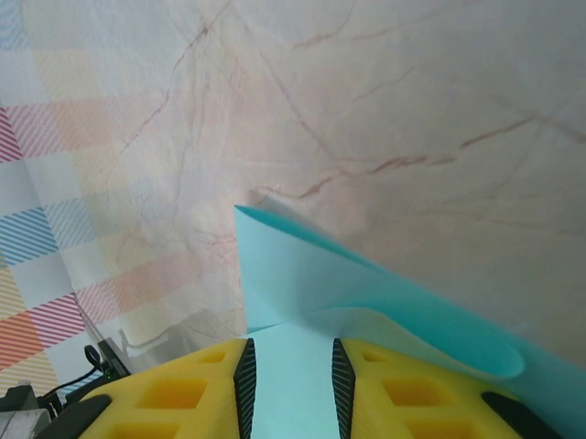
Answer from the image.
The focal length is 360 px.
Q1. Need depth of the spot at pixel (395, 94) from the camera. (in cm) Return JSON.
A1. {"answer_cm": 6}

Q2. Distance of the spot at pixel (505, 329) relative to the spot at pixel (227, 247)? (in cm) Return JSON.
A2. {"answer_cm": 9}

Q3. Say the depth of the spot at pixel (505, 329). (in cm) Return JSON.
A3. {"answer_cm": 6}

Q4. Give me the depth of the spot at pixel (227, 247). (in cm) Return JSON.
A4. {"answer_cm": 13}

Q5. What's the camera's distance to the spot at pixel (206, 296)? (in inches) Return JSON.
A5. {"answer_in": 6}

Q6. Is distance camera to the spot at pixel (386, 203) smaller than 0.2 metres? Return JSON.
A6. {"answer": true}

